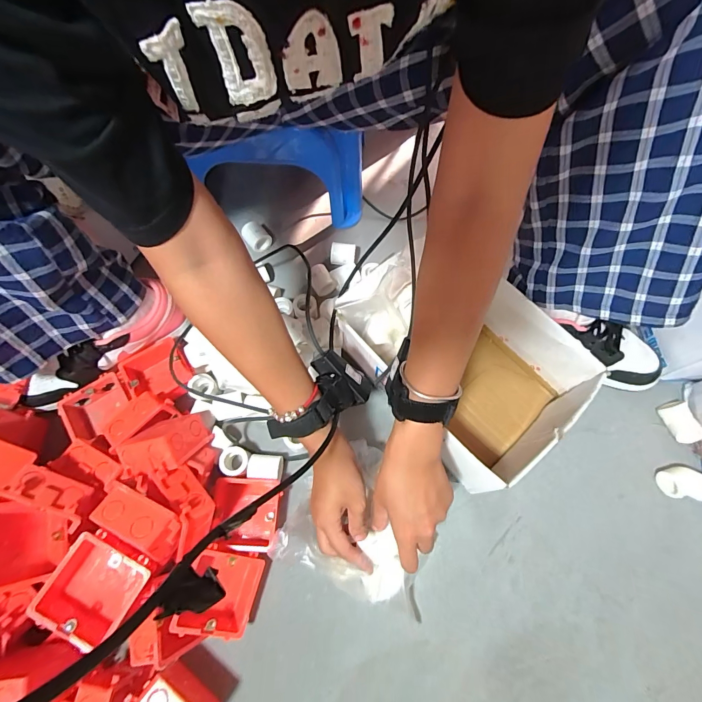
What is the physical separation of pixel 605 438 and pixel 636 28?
1.558 ft

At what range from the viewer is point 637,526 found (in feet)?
1.622

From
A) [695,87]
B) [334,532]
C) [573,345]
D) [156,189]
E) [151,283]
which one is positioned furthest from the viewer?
[151,283]

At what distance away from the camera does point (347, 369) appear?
15.84 inches

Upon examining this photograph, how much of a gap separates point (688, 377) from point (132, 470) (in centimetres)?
74.9

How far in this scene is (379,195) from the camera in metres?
0.721

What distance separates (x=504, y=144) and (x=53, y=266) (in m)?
0.399

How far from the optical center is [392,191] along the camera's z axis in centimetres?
72.4

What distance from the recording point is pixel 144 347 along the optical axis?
0.532m

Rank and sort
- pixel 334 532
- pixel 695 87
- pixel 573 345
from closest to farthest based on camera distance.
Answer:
pixel 695 87 → pixel 334 532 → pixel 573 345

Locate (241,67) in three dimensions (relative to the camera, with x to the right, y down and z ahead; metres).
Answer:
(-0.066, -0.172, 0.225)

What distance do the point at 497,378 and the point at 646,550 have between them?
0.932 feet

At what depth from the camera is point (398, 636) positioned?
0.439m

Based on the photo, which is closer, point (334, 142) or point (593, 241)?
point (593, 241)

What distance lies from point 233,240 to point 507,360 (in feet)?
1.455

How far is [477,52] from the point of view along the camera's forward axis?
8.51 inches

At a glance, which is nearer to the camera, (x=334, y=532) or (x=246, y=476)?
(x=334, y=532)

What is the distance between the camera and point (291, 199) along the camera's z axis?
2.258 ft

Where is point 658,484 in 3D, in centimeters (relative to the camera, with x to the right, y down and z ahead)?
(42.1, 18.2, 50.8)

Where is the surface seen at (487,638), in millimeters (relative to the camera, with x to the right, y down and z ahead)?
(163, 343, 442)

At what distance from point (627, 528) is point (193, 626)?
548 mm

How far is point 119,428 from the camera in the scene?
45.5 centimetres

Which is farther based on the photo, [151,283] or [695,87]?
[151,283]
